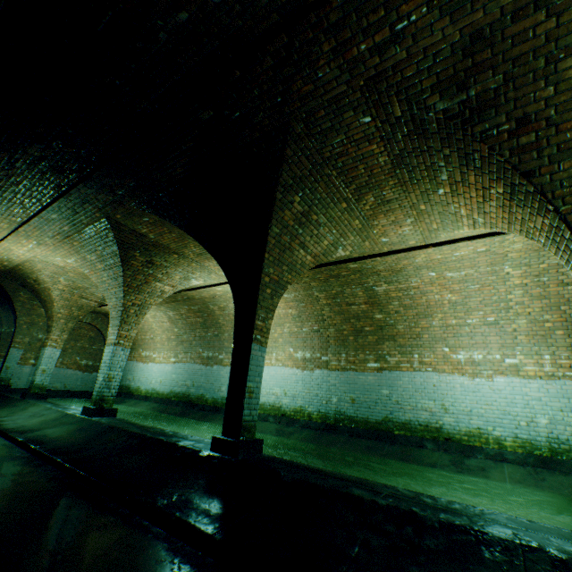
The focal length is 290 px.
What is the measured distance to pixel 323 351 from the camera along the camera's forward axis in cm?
977

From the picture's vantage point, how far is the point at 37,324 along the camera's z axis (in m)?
13.8

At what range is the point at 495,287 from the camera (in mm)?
6965

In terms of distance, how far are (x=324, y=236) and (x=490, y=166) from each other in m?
2.94

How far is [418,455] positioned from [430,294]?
13.3ft

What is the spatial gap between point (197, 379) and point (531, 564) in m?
12.3

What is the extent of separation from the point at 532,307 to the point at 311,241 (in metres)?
5.57

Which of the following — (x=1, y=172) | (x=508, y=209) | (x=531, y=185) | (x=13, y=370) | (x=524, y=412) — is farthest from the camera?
(x=13, y=370)

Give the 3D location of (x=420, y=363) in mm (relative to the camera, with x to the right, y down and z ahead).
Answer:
(3774, 2169, 8023)

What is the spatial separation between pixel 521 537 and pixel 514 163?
12.1ft

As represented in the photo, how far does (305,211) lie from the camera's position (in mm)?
5137

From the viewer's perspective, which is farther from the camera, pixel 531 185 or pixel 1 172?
pixel 1 172

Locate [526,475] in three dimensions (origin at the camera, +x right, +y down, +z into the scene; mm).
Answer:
(4964, 3896, 5895)

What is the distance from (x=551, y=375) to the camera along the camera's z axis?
647 centimetres

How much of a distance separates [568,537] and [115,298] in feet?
31.6

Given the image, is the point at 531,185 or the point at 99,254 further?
the point at 99,254

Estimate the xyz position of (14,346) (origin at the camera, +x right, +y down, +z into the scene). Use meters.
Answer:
(-12.56, 2.79, 13.24)

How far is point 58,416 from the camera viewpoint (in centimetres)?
766

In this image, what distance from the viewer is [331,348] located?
31.6ft

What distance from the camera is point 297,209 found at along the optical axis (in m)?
5.04

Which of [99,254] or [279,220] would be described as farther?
[99,254]

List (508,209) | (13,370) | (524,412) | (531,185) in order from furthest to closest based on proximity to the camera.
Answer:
1. (13,370)
2. (524,412)
3. (508,209)
4. (531,185)

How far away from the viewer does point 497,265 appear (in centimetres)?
664
